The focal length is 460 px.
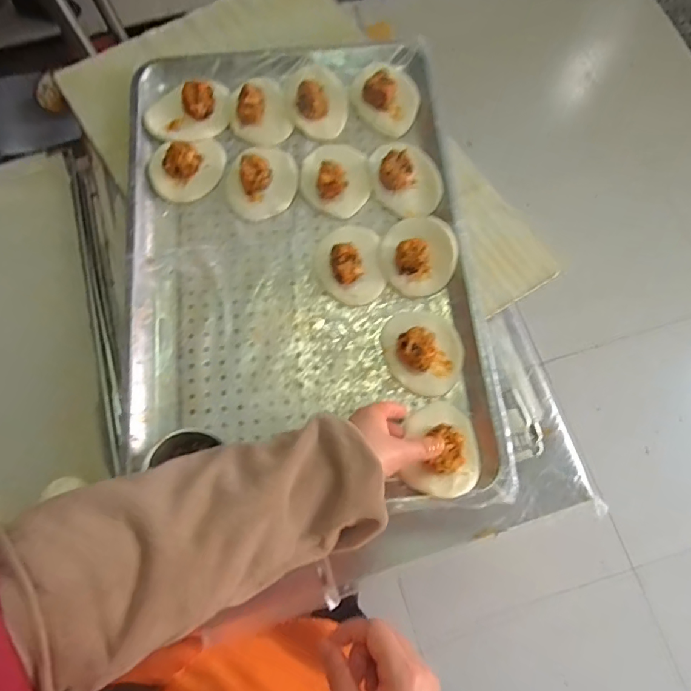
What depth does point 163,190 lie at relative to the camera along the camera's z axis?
0.553m

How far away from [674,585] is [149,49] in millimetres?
1619

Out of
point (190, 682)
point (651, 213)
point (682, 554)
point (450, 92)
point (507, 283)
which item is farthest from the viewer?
point (450, 92)

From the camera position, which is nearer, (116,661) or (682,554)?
(116,661)

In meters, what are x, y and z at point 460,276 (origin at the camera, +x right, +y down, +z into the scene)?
(0.130, -0.078, 0.521)

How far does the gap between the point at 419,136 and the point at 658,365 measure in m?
1.105

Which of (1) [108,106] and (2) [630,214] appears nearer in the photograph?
(1) [108,106]

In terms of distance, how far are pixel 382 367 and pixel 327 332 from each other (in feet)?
0.241

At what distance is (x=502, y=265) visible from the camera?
534mm

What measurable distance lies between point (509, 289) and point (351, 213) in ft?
0.679

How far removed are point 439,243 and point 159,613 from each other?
433 mm

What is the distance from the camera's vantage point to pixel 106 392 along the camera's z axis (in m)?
0.533

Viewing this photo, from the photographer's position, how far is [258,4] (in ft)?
2.122

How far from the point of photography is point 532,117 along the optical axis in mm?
1544

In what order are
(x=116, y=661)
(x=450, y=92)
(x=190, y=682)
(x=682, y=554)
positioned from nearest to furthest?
(x=116, y=661) < (x=190, y=682) < (x=682, y=554) < (x=450, y=92)

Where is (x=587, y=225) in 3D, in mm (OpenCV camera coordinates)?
(753, -373, 1443)

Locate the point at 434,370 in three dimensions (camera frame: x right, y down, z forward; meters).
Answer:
(0.095, 0.026, 0.497)

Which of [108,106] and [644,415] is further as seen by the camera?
[644,415]

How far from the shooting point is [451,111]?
63.97 inches

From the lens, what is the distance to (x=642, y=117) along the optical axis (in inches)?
54.66

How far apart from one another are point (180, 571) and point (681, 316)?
4.918ft

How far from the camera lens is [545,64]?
4.969ft

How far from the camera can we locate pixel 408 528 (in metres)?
0.545
